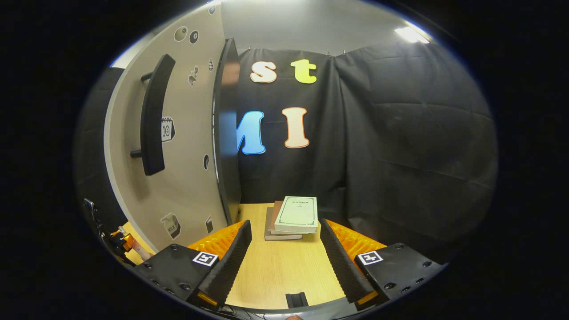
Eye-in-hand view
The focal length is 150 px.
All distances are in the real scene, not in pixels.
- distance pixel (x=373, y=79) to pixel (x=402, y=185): 0.695m
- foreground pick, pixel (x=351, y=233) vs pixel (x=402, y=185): Pixel (x=351, y=233)
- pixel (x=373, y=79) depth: 0.583m
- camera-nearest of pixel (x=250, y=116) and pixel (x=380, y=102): Pixel (x=380, y=102)
